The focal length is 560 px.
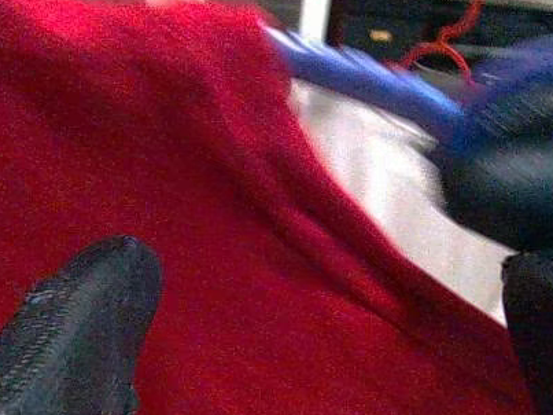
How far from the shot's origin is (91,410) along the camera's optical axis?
0.232ft

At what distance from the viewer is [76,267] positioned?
0.08 metres

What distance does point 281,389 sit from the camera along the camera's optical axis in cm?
12.8

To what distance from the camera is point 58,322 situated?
0.223 ft

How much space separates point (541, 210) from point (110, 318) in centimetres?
7.4

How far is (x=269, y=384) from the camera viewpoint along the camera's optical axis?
128mm

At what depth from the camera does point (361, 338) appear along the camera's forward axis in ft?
0.41

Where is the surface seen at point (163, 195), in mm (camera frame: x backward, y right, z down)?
(-115, -23, -2)

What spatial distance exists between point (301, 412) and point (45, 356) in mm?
78

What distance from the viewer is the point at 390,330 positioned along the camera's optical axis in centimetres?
12.5

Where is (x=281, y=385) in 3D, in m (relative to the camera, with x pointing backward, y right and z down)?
(-0.128, 0.001, 0.041)

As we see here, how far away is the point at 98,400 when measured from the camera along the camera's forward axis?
73mm

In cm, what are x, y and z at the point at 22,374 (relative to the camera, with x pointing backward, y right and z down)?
(-6.1, -2.8, 1.8)

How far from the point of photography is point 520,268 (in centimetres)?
9.0

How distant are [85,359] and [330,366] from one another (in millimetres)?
71

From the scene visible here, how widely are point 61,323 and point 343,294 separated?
0.232ft
